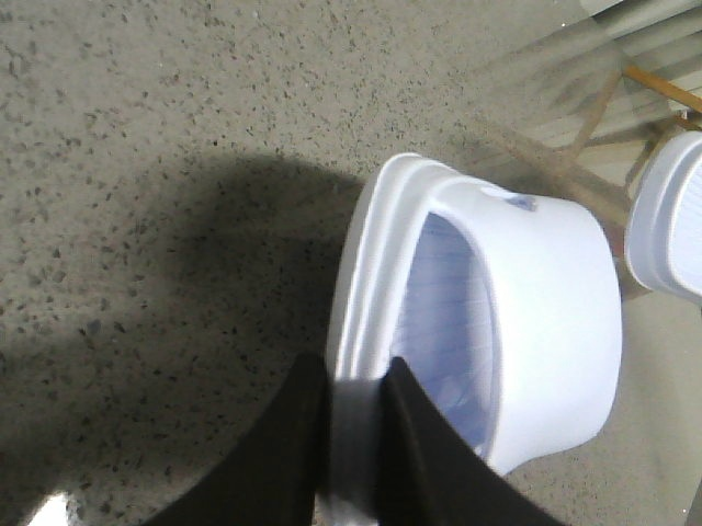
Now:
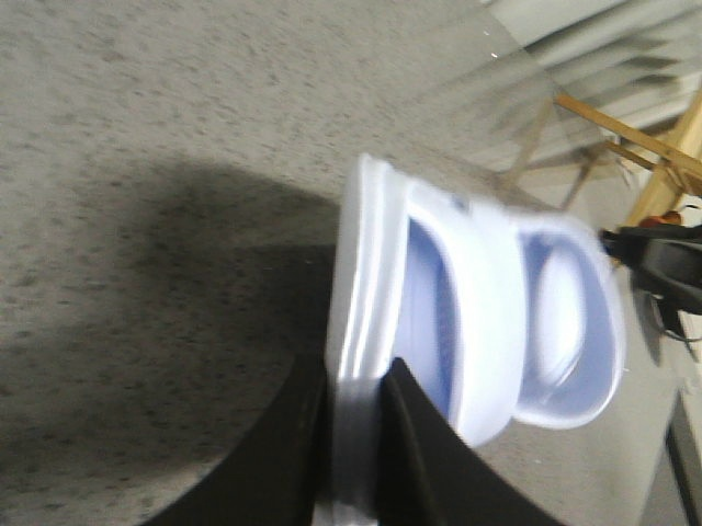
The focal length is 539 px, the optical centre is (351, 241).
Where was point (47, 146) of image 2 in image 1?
[158, 105]
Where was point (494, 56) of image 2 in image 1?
[563, 25]
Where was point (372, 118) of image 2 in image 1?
[443, 86]
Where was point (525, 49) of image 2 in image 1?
[594, 18]
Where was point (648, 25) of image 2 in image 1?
out of view
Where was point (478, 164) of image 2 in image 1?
[544, 136]
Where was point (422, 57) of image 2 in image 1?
[492, 24]
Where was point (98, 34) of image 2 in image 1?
out of view
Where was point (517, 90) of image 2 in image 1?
[584, 60]
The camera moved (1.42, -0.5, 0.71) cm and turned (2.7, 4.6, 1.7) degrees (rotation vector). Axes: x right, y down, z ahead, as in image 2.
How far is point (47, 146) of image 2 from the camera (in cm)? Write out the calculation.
Same point in image 1: (158, 105)
Lens distortion: small
Corrected for the turn = (158, 105) rotated by (-2.7, -4.6, -1.7) degrees = (106, 134)
Shift in x = 106 - 47 = 59 px
Pixels from centre = 106 - 351 = -245 px
Depth = (focal length * move right - pixels from centre * move ahead) / shift = (539 * 1.42 - (-245) * 0.71) / 59 = (765.38 - (-173.95)) / 59 = 939.33 / 59 = 15.9 cm
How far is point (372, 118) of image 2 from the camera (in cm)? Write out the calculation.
Same point in image 1: (443, 86)
Lens distortion: small
Corrected for the turn = (443, 86) rotated by (-2.7, -4.6, -1.7) degrees = (394, 113)
Shift in x = 394 - 372 = 22 px
Pixels from centre = 394 - 351 = 43 px
Depth = (focal length * move right - pixels from centre * move ahead) / shift = (539 * 1.42 - 43 * 0.71) / 22 = (765.38 - 30.53) / 22 = 734.85 / 22 = 33.4 cm
